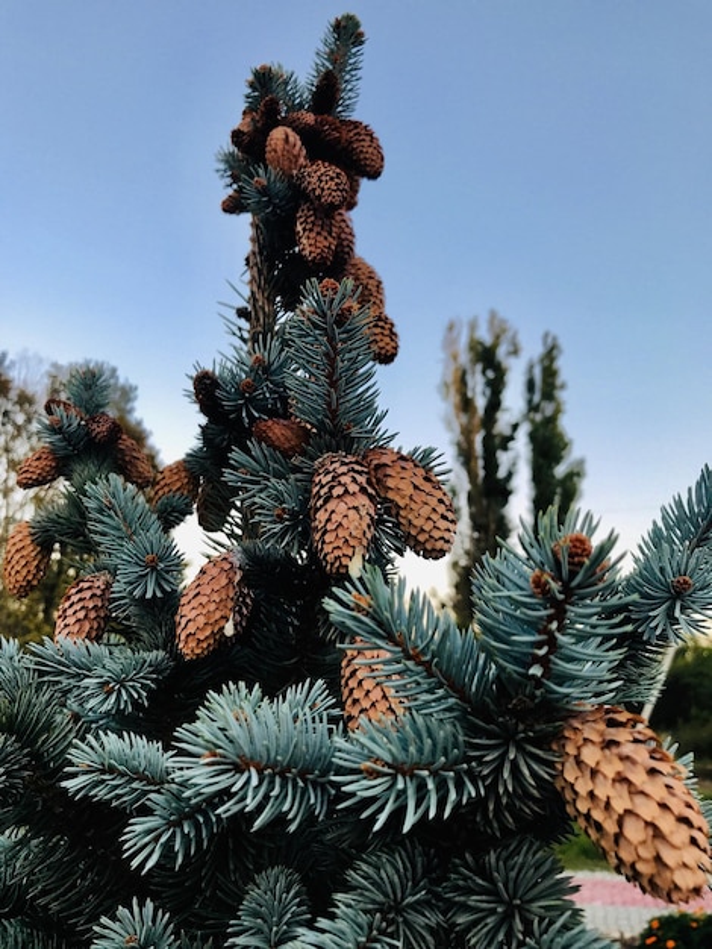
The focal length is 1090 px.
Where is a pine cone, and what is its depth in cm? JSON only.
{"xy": [341, 513], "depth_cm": 72.7}
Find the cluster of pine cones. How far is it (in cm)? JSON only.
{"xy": [317, 197], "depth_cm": 95.9}
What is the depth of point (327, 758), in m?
0.639
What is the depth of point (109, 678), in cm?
77.7
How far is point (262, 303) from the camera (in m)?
1.057
